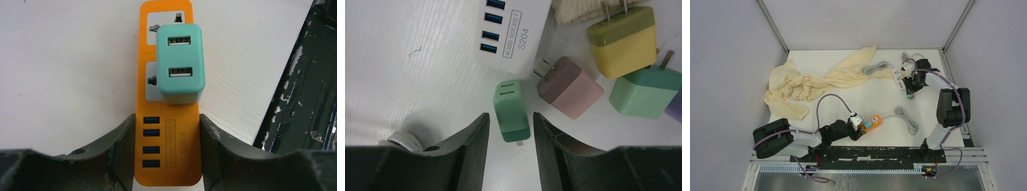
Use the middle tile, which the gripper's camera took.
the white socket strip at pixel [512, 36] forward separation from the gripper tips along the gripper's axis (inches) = 1.2
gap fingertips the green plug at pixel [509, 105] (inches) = 0.6
